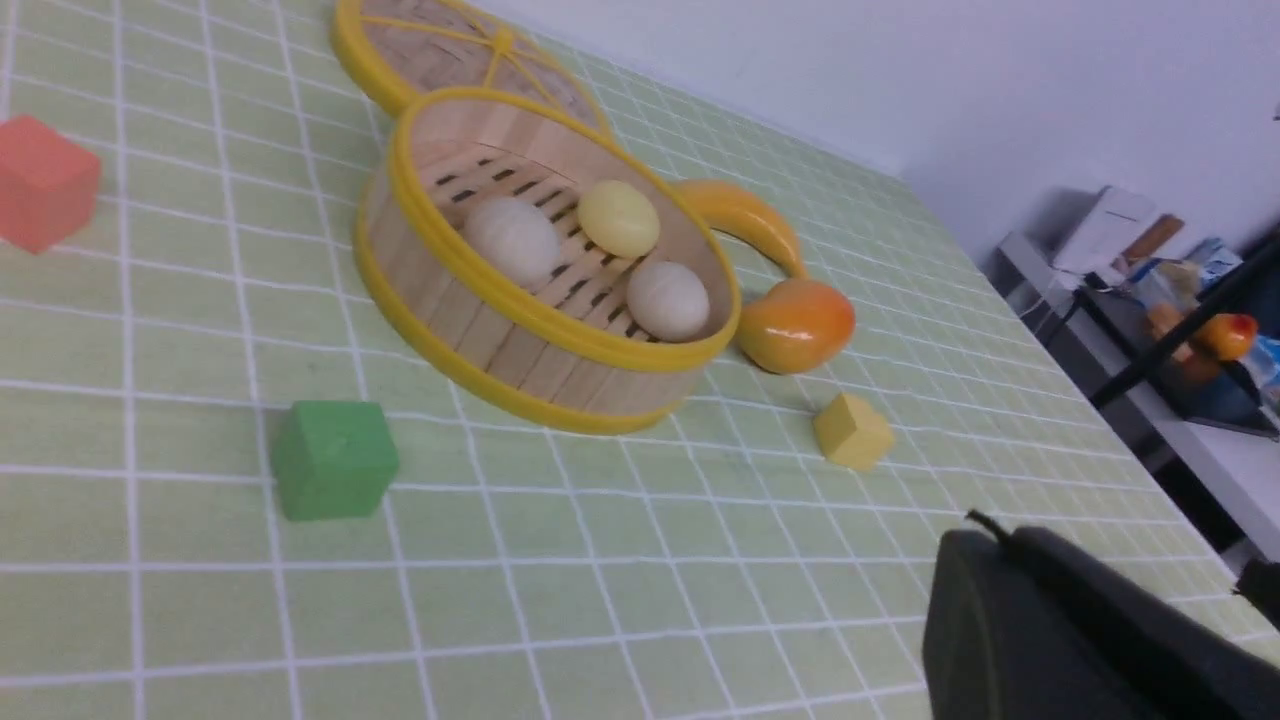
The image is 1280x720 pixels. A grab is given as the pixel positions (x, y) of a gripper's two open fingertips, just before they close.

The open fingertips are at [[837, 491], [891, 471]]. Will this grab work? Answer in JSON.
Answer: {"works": false, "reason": "slips"}

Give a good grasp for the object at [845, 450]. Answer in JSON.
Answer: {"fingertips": [[799, 407], [889, 476]]}

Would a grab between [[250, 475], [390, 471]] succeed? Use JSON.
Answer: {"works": true}

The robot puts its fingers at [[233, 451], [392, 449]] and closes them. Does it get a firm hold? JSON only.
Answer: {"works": true}

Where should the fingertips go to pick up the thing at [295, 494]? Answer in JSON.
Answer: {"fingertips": [[228, 414], [426, 510]]}

